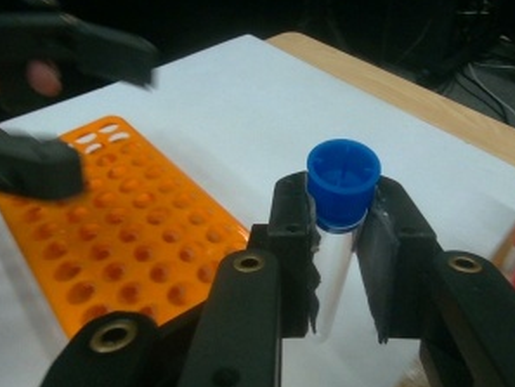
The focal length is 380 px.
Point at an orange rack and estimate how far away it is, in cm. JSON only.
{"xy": [139, 229], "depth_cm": 27.3}
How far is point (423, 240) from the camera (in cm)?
7.4
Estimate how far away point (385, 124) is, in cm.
44.2
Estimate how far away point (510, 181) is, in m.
0.370
